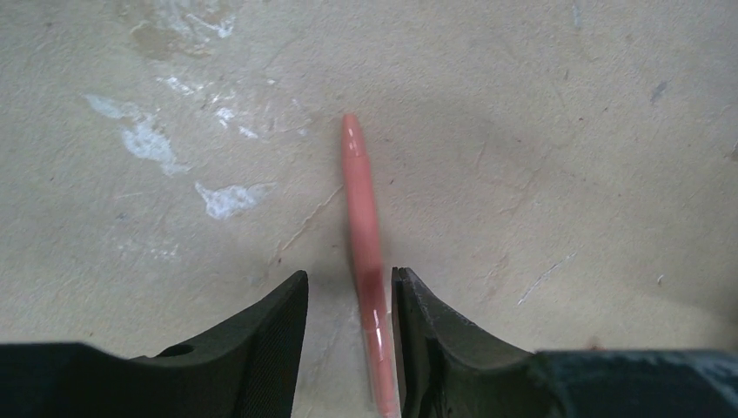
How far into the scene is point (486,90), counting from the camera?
Its depth is about 0.156 m.
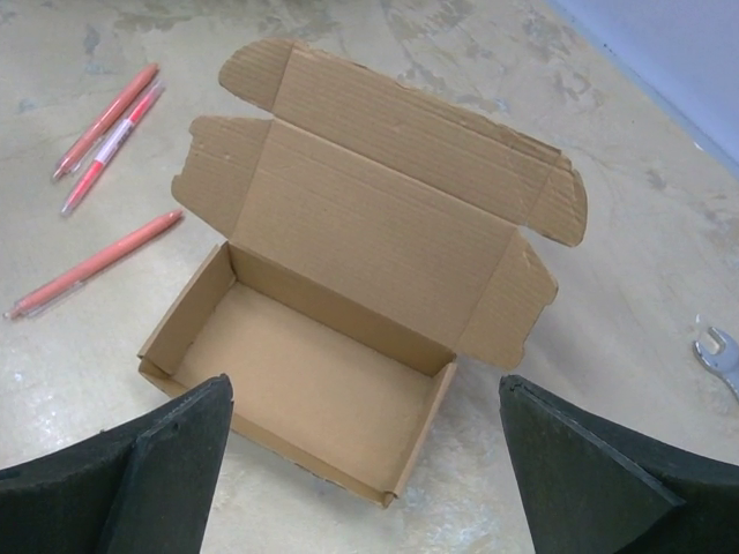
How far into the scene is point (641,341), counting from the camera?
Its depth is about 0.390 m.
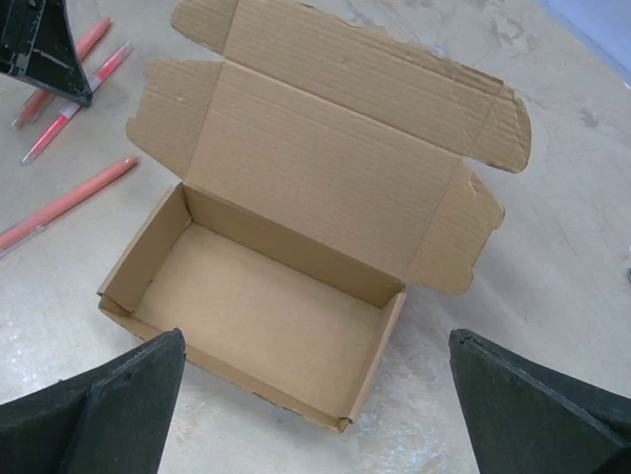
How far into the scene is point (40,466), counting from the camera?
Its depth is about 0.072 m.
